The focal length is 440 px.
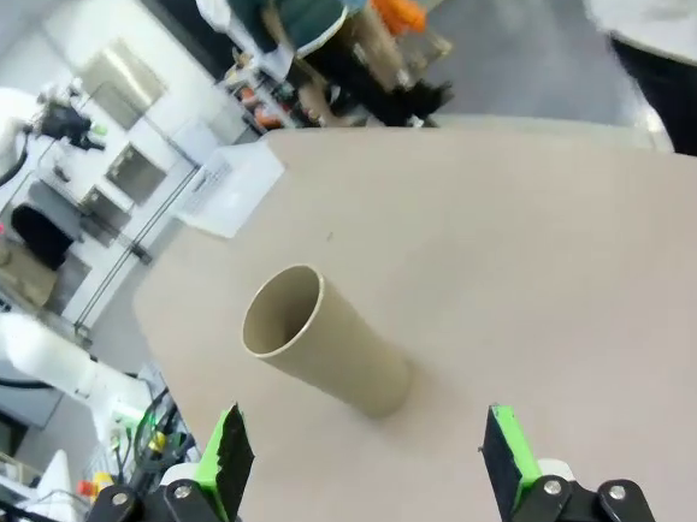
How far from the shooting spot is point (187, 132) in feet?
12.709

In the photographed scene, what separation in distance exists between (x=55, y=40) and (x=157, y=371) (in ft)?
11.681

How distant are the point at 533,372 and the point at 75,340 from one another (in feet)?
13.546

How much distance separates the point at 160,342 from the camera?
0.790 meters

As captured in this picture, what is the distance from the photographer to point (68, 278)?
344.0 cm

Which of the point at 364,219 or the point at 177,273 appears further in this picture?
the point at 177,273

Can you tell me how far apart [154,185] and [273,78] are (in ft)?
5.522

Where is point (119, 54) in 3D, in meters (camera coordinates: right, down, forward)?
(-2.070, -1.890, 3.279)

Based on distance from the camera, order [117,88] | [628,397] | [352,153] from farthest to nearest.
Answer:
[117,88]
[352,153]
[628,397]

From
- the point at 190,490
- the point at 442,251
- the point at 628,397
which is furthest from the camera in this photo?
the point at 442,251

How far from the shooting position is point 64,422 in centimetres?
297.4

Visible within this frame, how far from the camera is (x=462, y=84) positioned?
246.2 cm

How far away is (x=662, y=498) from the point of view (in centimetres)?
21.6

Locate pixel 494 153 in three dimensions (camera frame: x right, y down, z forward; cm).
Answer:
(19.1, -14.4, 54.4)

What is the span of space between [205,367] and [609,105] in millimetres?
1962

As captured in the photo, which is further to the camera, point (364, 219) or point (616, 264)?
point (364, 219)

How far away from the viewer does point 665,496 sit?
215 mm

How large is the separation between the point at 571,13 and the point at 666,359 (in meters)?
2.944

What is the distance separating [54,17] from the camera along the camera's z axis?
278.5 cm

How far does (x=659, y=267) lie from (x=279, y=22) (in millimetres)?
1906

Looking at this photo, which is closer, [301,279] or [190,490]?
[190,490]

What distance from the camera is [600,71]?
1837 mm

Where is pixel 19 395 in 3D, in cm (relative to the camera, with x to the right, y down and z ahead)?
(-302.6, 116.7, 305.6)
